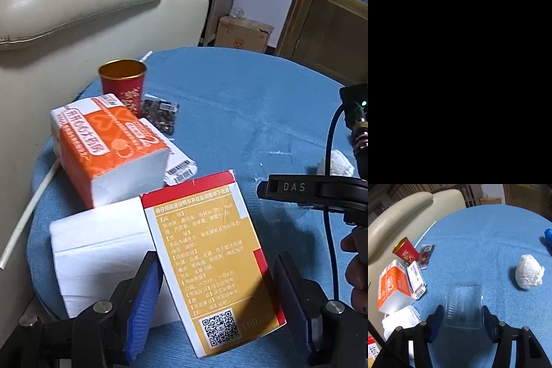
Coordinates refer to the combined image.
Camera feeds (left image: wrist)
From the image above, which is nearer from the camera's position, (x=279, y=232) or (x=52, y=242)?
(x=52, y=242)

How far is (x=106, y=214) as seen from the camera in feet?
0.757

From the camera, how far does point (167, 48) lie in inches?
26.96

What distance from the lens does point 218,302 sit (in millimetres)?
103

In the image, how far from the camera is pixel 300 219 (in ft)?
0.971

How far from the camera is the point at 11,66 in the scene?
10.98 inches

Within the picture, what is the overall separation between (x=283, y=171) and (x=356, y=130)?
210 millimetres

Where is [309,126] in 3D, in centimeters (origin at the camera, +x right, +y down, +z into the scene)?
(23.7, -11.3, 44.6)

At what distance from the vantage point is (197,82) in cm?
49.5

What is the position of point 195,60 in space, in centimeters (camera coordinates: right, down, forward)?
(2.2, -30.0, 57.9)

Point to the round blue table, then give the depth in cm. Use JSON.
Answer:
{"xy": [258, 112], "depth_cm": 44.8}

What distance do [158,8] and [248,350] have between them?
2.308 ft

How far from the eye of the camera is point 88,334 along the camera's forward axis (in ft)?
0.212

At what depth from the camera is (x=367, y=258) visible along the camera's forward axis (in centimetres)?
14.4

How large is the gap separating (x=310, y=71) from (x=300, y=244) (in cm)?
62.9

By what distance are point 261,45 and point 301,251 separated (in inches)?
84.66

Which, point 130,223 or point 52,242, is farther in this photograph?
point 130,223

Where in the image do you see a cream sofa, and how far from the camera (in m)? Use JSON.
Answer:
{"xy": [26, 11], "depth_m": 0.236}
